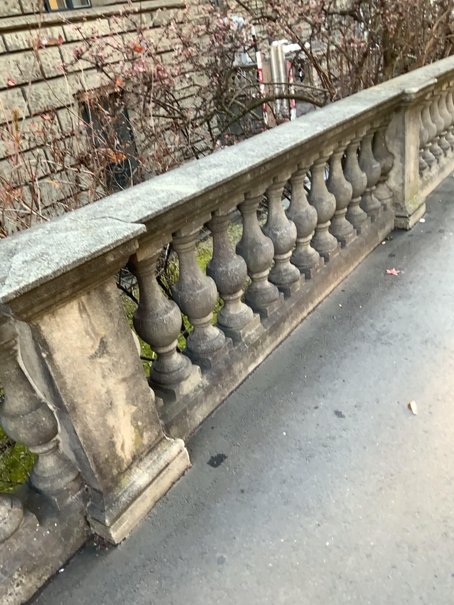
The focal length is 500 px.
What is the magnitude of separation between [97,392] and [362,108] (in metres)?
2.45

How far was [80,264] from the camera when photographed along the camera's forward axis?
1.41 m

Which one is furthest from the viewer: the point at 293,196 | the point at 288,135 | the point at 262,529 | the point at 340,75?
the point at 340,75

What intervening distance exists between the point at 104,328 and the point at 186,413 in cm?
73

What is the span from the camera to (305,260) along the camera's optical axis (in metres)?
2.99

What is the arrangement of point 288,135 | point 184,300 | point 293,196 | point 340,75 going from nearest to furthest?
point 184,300 → point 288,135 → point 293,196 → point 340,75

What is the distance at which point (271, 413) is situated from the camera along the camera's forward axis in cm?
227

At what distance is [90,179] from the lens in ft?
7.38

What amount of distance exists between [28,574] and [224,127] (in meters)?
3.34

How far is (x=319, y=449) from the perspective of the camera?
2.04 metres

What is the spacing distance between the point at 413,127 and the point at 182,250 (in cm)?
302

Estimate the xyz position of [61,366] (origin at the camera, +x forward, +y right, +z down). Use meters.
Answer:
(1.52, -0.50, 0.21)

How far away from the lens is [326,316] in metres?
2.98

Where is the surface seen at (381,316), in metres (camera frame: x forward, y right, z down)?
(2.89, 0.90, 0.12)

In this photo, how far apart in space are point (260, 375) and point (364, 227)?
5.36 ft

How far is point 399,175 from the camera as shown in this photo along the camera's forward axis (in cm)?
397

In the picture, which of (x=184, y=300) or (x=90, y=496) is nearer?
(x=90, y=496)

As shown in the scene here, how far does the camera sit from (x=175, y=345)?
2.21 meters

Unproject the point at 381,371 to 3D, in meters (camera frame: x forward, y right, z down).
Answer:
(2.43, 0.75, 0.37)

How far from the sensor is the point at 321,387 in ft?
7.82

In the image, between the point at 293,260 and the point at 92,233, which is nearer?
the point at 92,233

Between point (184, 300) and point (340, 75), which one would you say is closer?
point (184, 300)

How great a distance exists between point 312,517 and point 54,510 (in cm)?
89
